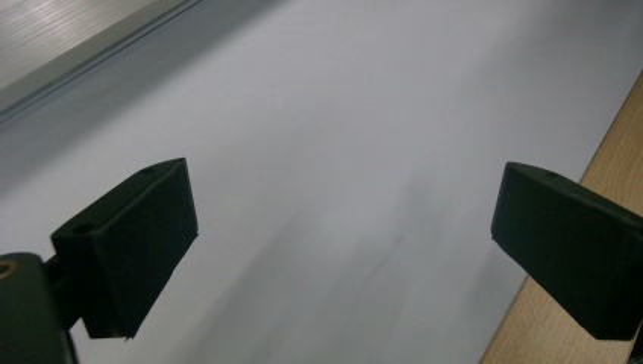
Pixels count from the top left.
> Need the farther of pixel (313, 278) and pixel (202, 117) from the camera.
Pixel (202, 117)
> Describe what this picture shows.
Two dark gripper fingers are held open over a plain, pale grey-white surface, with a wood-grain strip on the right and a light panel edge at the top left.
> is the camera less than 100 mm away from pixel (191, 46)
Answer yes or no.
No
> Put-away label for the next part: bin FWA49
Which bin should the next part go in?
The next part should go in bin FWA49.
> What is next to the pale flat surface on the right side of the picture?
A light brown wood-grain surface
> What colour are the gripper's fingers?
Black
